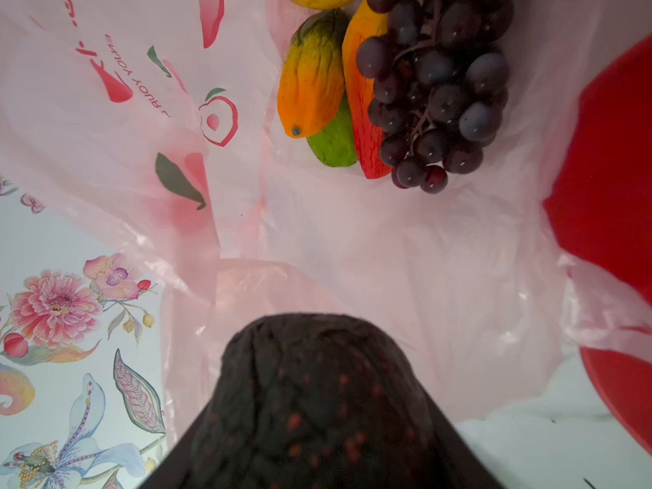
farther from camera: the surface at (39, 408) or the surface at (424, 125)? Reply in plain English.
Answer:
Of the pair the surface at (39, 408) and the surface at (424, 125), the one farther out is the surface at (39, 408).
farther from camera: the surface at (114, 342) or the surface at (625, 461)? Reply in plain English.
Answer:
Of the pair the surface at (114, 342) and the surface at (625, 461), the one farther out is the surface at (114, 342).
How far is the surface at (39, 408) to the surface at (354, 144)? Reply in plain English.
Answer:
The distance of the surface at (39, 408) from the surface at (354, 144) is about 64.1 centimeters.
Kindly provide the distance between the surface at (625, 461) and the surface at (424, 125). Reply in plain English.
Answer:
Measured in 3D, the distance from the surface at (625, 461) to the surface at (424, 125) is 23.9 centimeters.
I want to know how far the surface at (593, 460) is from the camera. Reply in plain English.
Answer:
From the lens, the surface at (593, 460) is about 21.0 centimeters away.
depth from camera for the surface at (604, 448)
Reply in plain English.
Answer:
The distance from the camera to the surface at (604, 448) is 19.8 centimeters.
